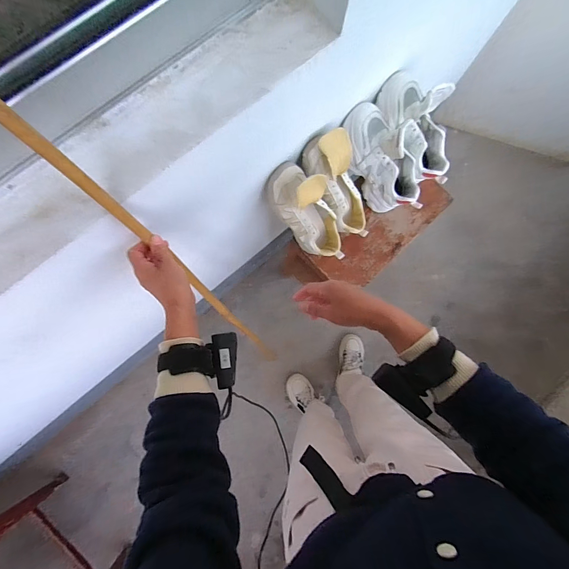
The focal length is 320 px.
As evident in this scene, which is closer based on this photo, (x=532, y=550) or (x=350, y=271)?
(x=532, y=550)

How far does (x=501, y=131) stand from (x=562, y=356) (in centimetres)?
95.2

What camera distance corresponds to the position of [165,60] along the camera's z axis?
0.411m

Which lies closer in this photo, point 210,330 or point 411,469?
point 411,469

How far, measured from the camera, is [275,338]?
4.201ft

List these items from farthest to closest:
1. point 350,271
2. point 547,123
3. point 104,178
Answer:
point 547,123
point 350,271
point 104,178

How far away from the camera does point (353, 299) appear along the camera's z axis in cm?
38.8

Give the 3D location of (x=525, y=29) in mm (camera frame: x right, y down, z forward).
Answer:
(797, -842, 1050)

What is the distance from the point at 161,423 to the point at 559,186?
5.632ft

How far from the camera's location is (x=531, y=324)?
1.308 metres

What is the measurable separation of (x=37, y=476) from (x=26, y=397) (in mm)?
574

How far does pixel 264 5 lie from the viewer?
1.408 feet

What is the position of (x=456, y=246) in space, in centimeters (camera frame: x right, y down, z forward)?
(75.1, -16.7, 138.6)

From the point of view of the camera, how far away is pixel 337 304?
0.403 metres

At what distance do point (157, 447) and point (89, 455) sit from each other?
3.946 feet

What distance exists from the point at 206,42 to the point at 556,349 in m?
1.566

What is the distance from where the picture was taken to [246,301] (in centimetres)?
127.4

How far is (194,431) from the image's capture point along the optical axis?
1.198 feet

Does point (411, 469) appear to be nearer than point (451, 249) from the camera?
Yes

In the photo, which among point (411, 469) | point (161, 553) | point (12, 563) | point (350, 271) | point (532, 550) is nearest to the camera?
point (532, 550)

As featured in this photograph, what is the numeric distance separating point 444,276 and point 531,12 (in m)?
0.910

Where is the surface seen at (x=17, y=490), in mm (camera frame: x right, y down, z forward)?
(-925, 713, 1102)

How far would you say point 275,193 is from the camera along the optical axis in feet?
2.114
